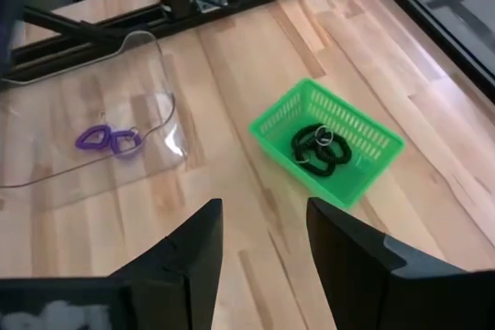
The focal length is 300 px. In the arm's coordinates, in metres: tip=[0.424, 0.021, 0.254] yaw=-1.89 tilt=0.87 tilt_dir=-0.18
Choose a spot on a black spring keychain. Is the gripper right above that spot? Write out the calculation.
Black spring keychain: pixel (318, 143)
Where the gripper would land: (288, 288)
Offset right in the image ~ 0.052 m
Offset up in the image ~ 0.174 m
Image right, in the arm's axes = (cos(yaw), sin(yaw)) = (cos(-1.89), sin(-1.89)) = (-0.314, -0.949)
Image up, in the arm's axes = (-sin(yaw), cos(yaw)) = (0.949, -0.314)
Move = offset right * image right + offset up * image up = 0.052 * (-0.314, -0.949) + 0.174 * (0.949, -0.314) = (0.149, -0.104) m
Goal = tip + move = (0.424, 0.021) + (0.149, -0.104) = (0.573, -0.083) m
Length of the move = sqrt(0.149**2 + (-0.104)**2) = 0.182 m
Lined up (within 0.02 m)? 0.182 >= 0.02, so no
